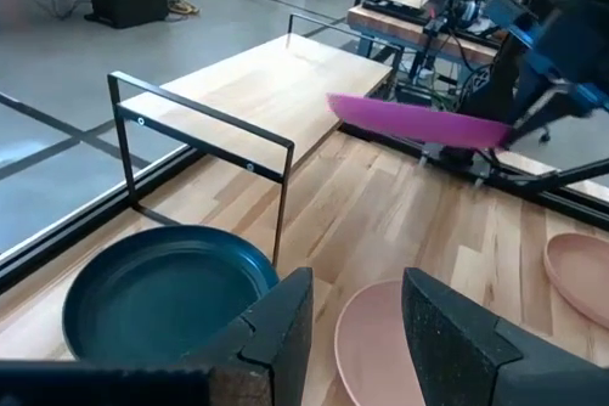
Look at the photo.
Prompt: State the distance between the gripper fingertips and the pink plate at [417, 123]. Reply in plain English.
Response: Straight-line range from the fingertips to the pink plate at [417, 123]: 27.1 cm.

